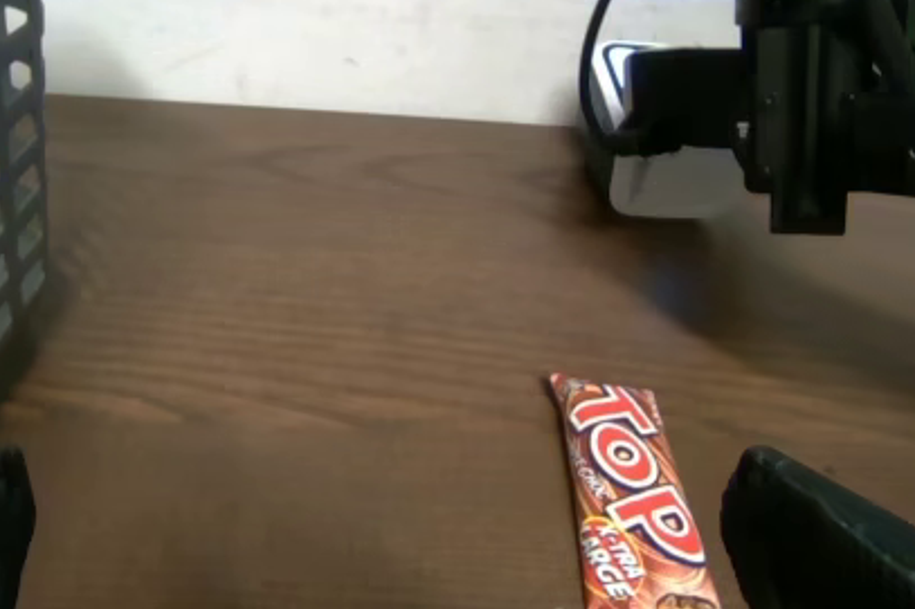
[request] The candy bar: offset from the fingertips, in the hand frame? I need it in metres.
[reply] 0.096 metres right; 0.151 metres down; 0.099 metres forward.
